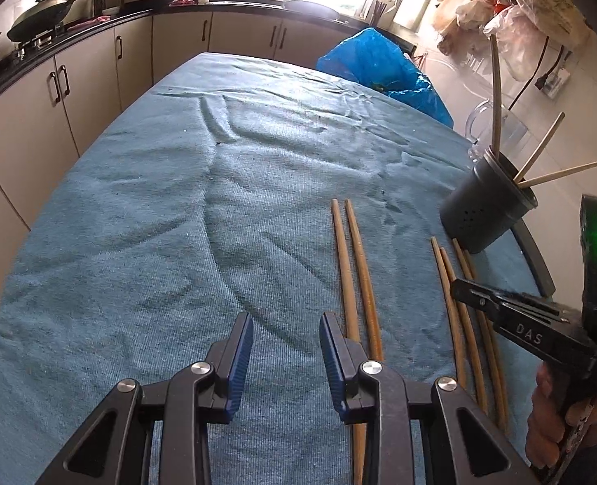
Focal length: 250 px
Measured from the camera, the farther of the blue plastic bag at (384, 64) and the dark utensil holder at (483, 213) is the blue plastic bag.
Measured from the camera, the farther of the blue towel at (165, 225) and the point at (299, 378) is the blue towel at (165, 225).
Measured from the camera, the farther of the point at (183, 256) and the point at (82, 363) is the point at (183, 256).
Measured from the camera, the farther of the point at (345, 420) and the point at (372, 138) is the point at (372, 138).
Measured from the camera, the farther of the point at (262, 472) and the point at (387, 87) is the point at (387, 87).
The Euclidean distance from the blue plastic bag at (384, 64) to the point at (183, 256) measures 80.0 cm.
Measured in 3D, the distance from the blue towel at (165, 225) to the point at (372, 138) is 27.8 cm.
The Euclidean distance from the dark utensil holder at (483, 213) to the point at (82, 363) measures 34.3 cm.
